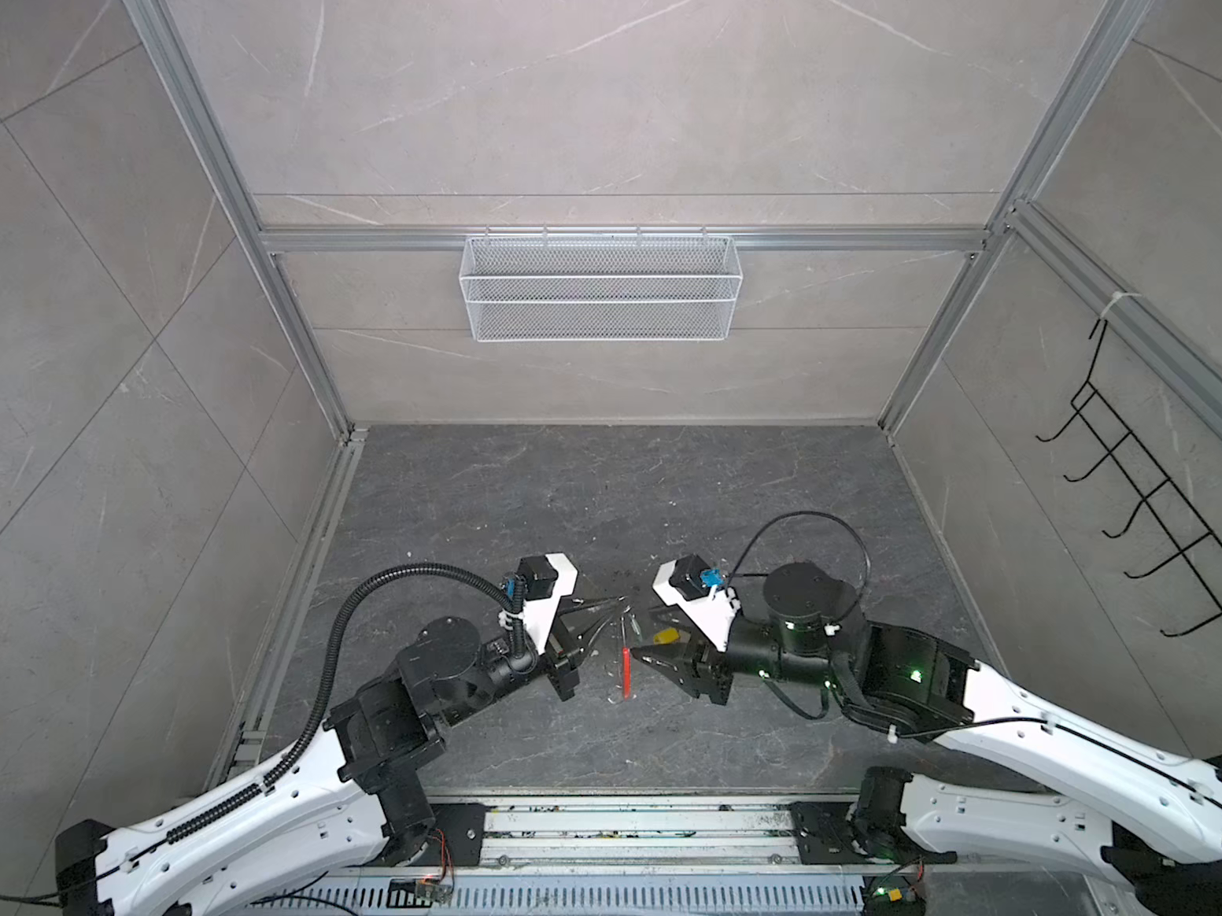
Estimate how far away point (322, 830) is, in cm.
58.9
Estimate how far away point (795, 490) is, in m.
1.120
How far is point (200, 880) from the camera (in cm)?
45.3
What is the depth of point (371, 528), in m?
1.066
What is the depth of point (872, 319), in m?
1.076
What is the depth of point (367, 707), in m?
0.511
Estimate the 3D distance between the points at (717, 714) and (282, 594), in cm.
78.0
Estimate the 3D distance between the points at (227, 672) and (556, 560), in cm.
69.4
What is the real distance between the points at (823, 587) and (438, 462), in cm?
86.7
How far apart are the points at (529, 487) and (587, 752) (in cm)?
49.7
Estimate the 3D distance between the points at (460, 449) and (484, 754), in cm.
59.7
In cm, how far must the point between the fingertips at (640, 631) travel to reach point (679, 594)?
11.5
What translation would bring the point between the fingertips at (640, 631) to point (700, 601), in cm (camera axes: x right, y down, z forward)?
4.5, -5.6, -10.5
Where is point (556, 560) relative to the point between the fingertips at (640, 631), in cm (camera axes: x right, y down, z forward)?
-8.6, -9.1, -9.2
